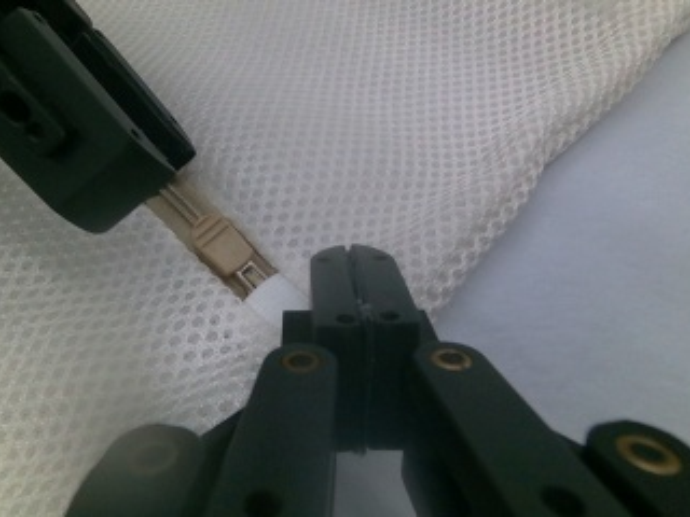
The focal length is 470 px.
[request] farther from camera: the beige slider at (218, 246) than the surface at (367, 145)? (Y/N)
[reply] N.
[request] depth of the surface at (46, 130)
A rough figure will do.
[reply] The distance between the lens and the surface at (46, 130) is 86 millimetres.
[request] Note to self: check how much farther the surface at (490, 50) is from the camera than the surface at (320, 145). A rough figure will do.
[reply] The difference in camera distance, the surface at (490, 50) minus the surface at (320, 145), is 32 millimetres.
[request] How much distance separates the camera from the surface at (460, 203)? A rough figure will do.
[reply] The surface at (460, 203) appears at a camera distance of 122 millimetres.
